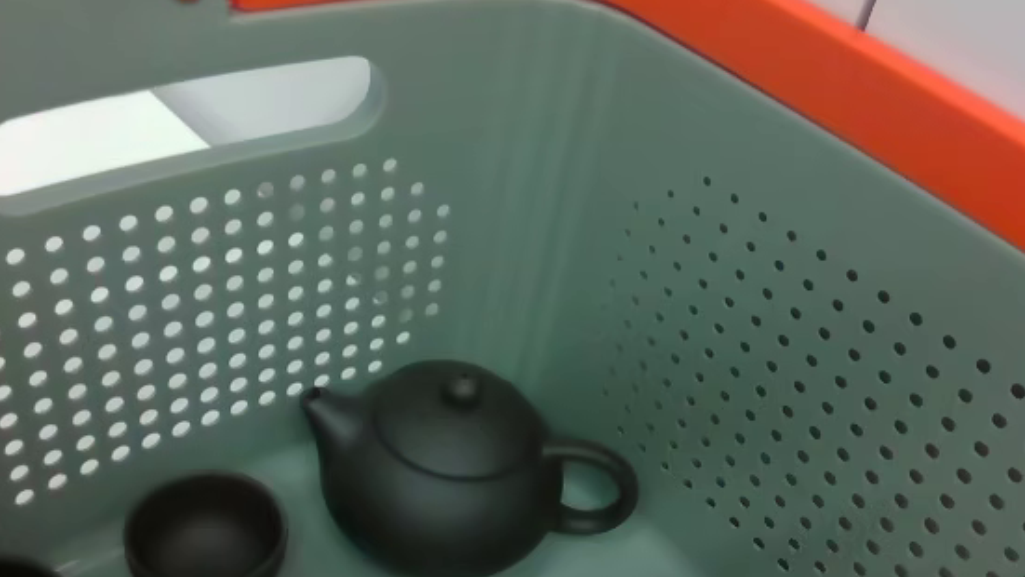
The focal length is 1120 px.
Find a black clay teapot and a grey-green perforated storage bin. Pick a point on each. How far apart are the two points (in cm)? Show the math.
Black clay teapot: pixel (441, 484), depth ≈ 35.2 cm
Grey-green perforated storage bin: pixel (559, 201), depth ≈ 38.7 cm
Gap across the image ≈ 10.1 cm
Depth gap = 38.7 - 35.2 = 3.5 cm
Total distance = sqrt(gap across the image^2 + depth gap^2) = sqrt(10.1^2 + 3.5^2) = 10.7 cm
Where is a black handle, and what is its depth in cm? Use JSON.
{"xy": [575, 522], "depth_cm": 39.0}
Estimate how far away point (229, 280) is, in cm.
34.9
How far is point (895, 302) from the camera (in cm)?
30.1
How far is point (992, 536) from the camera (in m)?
0.300
